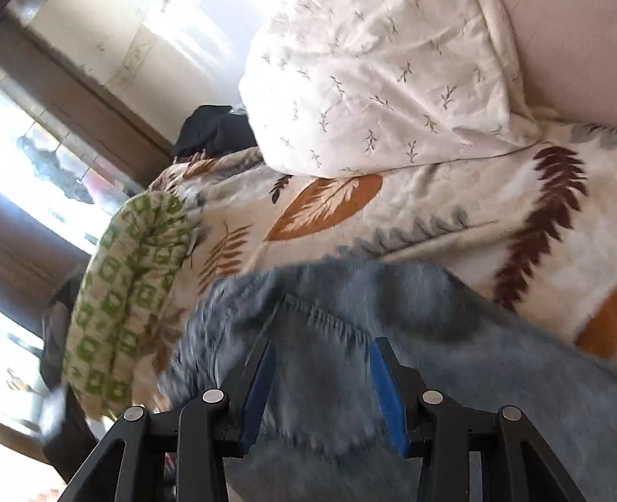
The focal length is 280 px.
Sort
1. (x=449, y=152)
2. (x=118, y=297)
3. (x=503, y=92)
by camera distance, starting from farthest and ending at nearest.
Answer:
1. (x=118, y=297)
2. (x=449, y=152)
3. (x=503, y=92)

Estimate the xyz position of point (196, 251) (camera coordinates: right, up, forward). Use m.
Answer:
(-0.210, 0.001, 0.488)

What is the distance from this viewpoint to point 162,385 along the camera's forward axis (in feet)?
0.875

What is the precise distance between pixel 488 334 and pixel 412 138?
21.3 centimetres

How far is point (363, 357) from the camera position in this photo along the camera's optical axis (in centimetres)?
17.8

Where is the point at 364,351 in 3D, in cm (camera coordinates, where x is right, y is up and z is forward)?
(3.9, -7.0, 18.1)

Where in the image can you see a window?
(4, 154)

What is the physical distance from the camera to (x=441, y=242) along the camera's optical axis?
213mm

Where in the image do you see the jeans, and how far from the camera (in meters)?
[470, 370], 0.129 meters

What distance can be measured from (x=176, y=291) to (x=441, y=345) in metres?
0.446

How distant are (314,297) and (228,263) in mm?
224

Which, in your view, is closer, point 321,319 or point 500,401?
point 500,401

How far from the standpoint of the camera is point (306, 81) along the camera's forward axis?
28.0 centimetres

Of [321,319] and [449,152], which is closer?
[321,319]

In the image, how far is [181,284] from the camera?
45.8 cm

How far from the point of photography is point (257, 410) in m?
0.078

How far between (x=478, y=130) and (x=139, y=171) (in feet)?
3.942

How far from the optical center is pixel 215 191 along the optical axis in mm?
532

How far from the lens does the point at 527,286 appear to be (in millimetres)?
155
